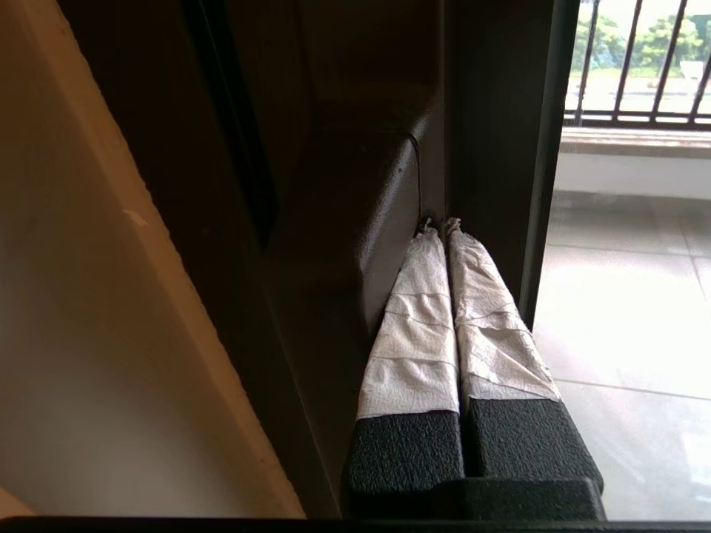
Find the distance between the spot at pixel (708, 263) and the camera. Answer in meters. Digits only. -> 1.620
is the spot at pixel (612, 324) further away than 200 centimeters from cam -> nope
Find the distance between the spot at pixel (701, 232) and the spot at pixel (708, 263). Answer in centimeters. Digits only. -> 16.1
